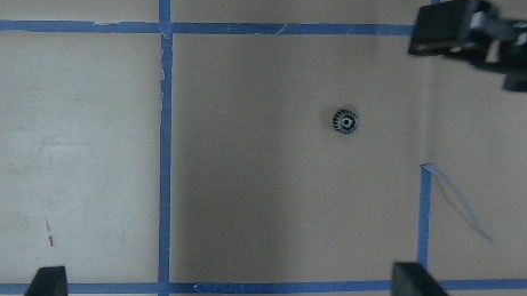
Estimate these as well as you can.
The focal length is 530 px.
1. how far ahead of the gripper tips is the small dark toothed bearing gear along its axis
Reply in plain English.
The small dark toothed bearing gear lies ahead of the gripper tips, along the gripper axis, by 320mm.
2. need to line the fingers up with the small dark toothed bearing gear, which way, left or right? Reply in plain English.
For alignment with the small dark toothed bearing gear, the direction of travel is right.
